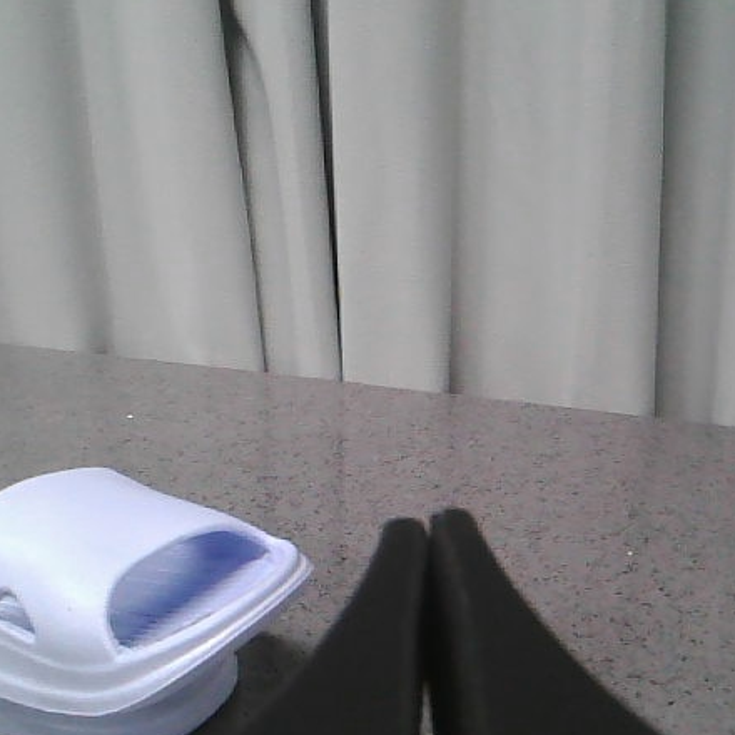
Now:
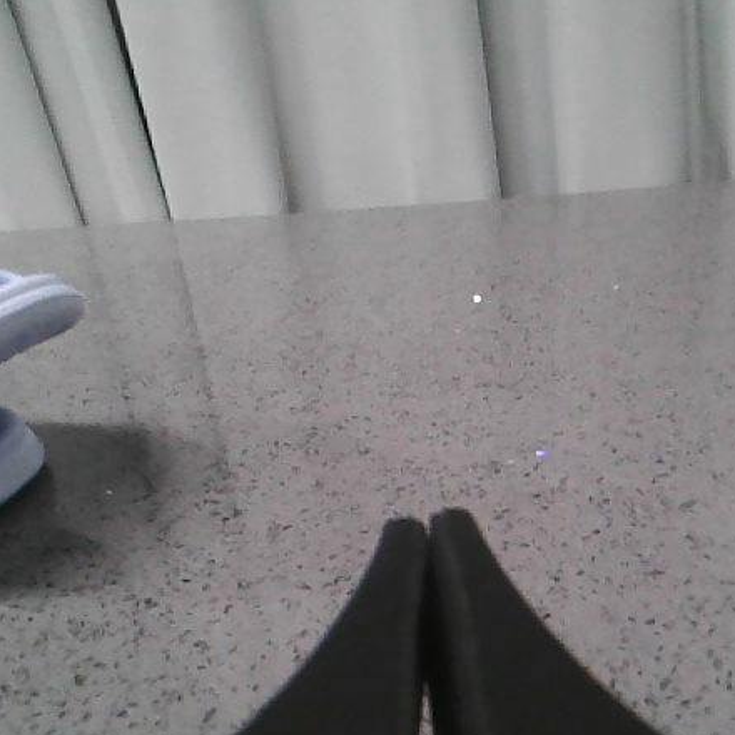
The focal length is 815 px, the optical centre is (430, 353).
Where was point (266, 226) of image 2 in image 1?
[426, 400]
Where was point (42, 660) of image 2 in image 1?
out of view
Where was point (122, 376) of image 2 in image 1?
hidden
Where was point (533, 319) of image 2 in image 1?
[688, 594]
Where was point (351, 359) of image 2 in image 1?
hidden
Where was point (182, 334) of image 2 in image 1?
[355, 535]
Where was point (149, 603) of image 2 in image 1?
out of view
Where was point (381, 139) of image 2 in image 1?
[548, 343]
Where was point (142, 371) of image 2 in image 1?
[320, 575]
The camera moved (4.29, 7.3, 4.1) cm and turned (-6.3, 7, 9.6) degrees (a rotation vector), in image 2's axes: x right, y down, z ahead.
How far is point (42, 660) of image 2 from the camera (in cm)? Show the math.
Match in image 1: out of view, so can't triangulate
Depth: about 22.3 cm
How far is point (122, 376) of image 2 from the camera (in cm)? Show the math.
Match in image 1: hidden, so can't triangulate
Depth: about 38.7 cm
